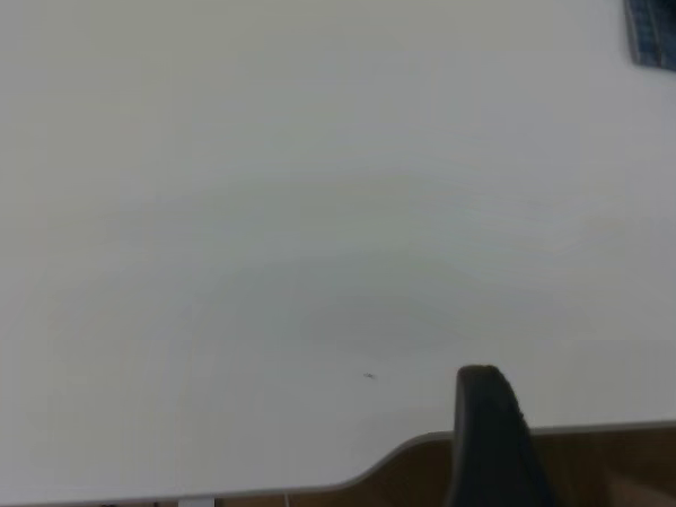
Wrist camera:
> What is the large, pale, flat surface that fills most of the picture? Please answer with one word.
Table
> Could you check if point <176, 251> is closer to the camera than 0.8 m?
Yes
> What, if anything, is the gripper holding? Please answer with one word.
Nothing
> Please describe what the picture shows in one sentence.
The picture shows a mostly bare white surface with a curved notch in its edge, a dark gripper finger at the bottom, a brown area beyond the edge, and a small part of a dark blue patterned item in the upper right corner.
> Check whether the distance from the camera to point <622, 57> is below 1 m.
Yes
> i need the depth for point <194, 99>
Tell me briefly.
Roughly 0.505 m.
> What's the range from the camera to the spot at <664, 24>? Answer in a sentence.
The spot at <664, 24> sits about 0.478 m away.
